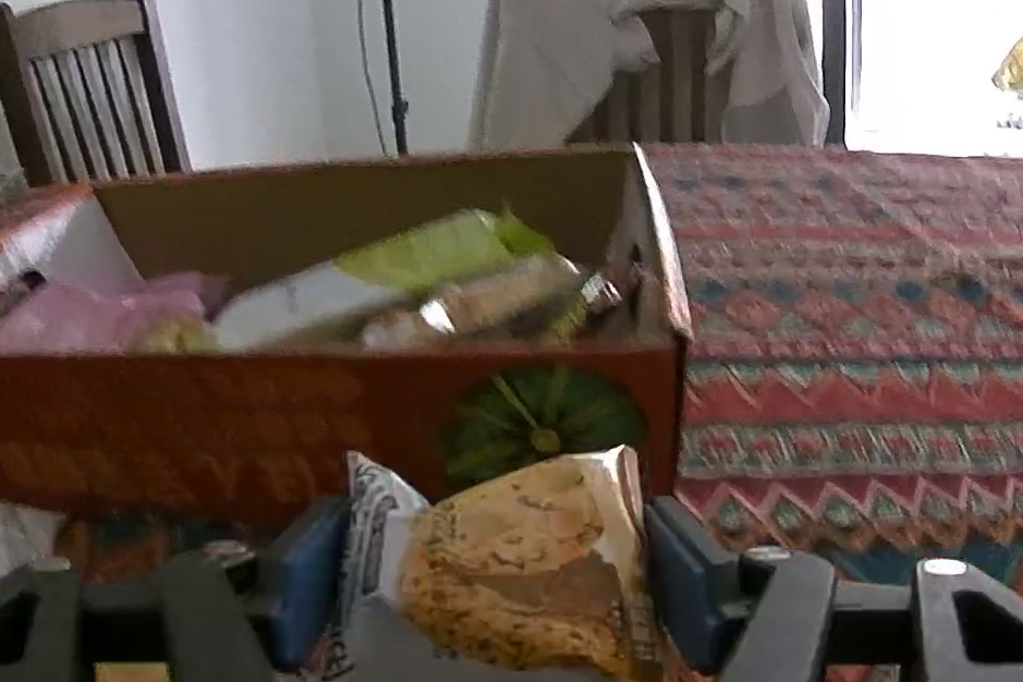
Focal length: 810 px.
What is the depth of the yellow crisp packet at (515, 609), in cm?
11.9
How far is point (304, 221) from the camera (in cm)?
45.0
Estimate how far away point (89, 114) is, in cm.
105.0
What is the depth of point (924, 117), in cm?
327.5
